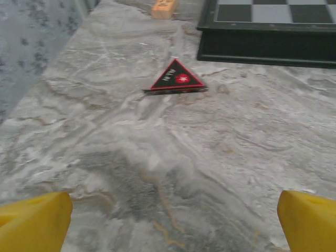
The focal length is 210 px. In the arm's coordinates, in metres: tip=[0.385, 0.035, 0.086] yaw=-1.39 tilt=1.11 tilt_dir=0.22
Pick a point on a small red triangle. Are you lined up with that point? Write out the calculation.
Small red triangle: at (176, 77)
Going straight down, the gripper lands at: (181, 234)
Offset right in the picture ~ 0.000 m
Offset up in the picture ~ 0.157 m
Picture right, in the arm's axes = (cos(yaw), sin(yaw)) = (cos(-1.39), sin(-1.39)) = (0.180, -0.984)
Picture up, in the arm's axes = (-sin(yaw), cos(yaw)) = (0.984, 0.180)
Move = offset right * picture right + offset up * picture up = 0.000 * (0.180, -0.984) + 0.157 * (0.984, 0.180) = (0.154, 0.028) m
Goal = tip + move = (0.385, 0.035) + (0.154, 0.028) = (0.539, 0.063) m
Distance to move = sqrt(0.154**2 + 0.028**2) = 0.157 m
Lined up (within 0.02 m)? 0.157 >= 0.02, so no
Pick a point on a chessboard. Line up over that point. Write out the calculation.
Chessboard: at (273, 26)
Going straight down, the gripper lands at: (181, 234)
Offset right in the picture ~ 0.105 m
Offset up in the picture ~ 0.187 m
Picture right, in the arm's axes = (cos(yaw), sin(yaw)) = (cos(-1.39), sin(-1.39)) = (0.180, -0.984)
Picture up, in the arm's axes = (-sin(yaw), cos(yaw)) = (0.984, 0.180)
Move = offset right * picture right + offset up * picture up = 0.105 * (0.180, -0.984) + 0.187 * (0.984, 0.180) = (0.203, -0.070) m
Goal = tip + move = (0.385, 0.035) + (0.203, -0.070) = (0.588, -0.035) m
Distance to move = sqrt(0.203**2 + (-0.070)**2) = 0.215 m
Lined up before the move (within 0.02 m)? 0.215 >= 0.02, so no
